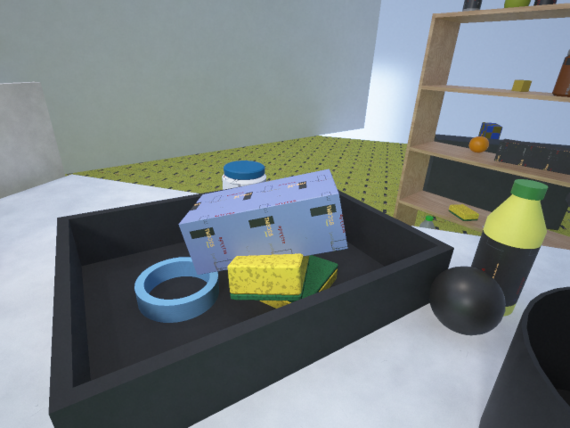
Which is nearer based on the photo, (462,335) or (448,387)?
(448,387)

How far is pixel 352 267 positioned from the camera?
46.7 centimetres

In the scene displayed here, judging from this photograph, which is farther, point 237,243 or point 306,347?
point 237,243

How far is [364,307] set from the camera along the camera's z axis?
0.33m

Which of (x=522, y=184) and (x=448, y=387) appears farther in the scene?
(x=522, y=184)

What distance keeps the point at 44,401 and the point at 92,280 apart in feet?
0.55

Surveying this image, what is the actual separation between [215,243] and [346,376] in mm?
185

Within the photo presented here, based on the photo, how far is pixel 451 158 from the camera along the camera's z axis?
113.7 cm

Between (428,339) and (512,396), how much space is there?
148 millimetres

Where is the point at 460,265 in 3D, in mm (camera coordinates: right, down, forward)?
(263, 77, 488)

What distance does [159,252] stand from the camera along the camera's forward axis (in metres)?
0.49

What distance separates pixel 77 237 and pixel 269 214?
0.917 ft

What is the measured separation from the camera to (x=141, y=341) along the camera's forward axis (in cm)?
33.4

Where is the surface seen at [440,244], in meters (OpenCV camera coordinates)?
(0.187, 0.037, 0.391)

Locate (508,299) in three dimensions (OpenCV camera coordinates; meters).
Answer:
(0.262, 0.099, 0.379)

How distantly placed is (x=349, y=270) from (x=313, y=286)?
0.310 feet

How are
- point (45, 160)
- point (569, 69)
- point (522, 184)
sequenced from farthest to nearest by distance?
point (569, 69)
point (45, 160)
point (522, 184)

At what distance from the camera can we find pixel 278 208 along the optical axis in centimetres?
33.2

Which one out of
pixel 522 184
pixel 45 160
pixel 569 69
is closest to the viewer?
pixel 522 184

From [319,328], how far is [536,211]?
0.26 m

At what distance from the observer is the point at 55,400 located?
19.9 cm

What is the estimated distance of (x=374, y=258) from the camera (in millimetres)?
488

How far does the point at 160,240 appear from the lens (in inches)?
19.49
